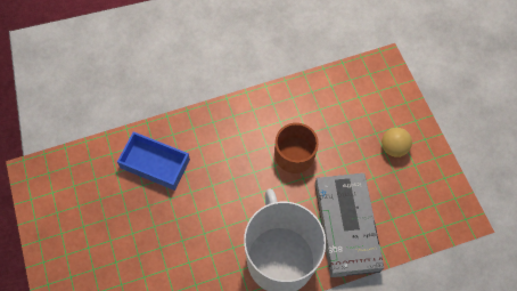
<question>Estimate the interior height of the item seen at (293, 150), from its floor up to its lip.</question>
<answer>1.6 in.</answer>
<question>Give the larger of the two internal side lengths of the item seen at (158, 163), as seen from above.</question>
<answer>3.1 in.</answer>
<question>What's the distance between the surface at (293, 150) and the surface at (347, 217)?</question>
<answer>4.9 in.</answer>
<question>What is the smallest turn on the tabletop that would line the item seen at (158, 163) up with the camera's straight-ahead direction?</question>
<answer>70°.</answer>
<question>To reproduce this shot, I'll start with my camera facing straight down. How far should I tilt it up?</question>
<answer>23°.</answer>
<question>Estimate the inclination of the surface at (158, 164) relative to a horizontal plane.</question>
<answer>0°.</answer>
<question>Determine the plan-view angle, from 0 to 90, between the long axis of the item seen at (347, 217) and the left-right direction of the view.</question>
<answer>83°.</answer>
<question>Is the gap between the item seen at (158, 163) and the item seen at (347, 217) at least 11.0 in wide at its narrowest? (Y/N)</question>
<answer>N.</answer>
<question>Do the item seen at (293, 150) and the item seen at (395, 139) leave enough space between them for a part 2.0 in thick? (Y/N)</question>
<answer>Y.</answer>
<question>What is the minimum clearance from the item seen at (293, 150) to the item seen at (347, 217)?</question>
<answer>0.9 in.</answer>
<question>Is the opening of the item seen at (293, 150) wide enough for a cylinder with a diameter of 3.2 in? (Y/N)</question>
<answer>N.</answer>
